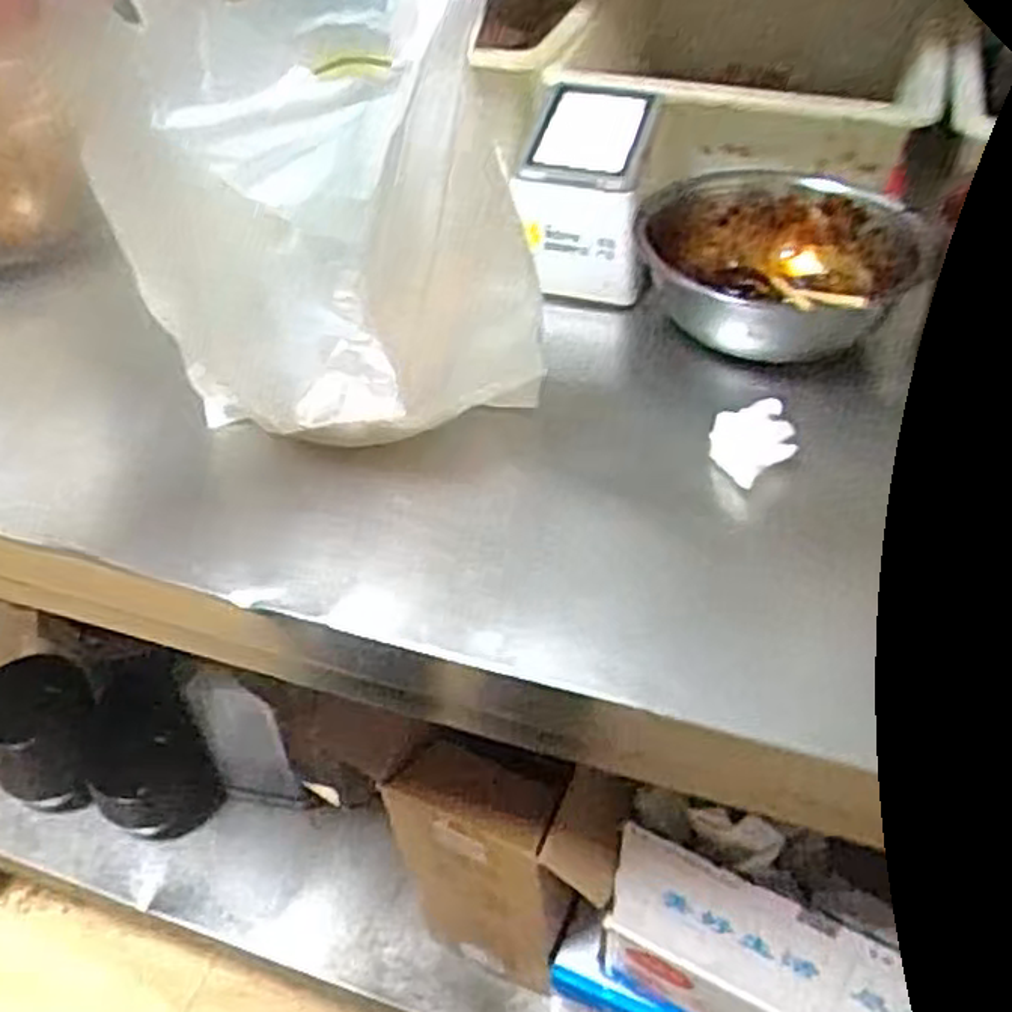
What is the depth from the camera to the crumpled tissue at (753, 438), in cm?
57.3
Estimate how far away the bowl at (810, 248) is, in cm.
67.8
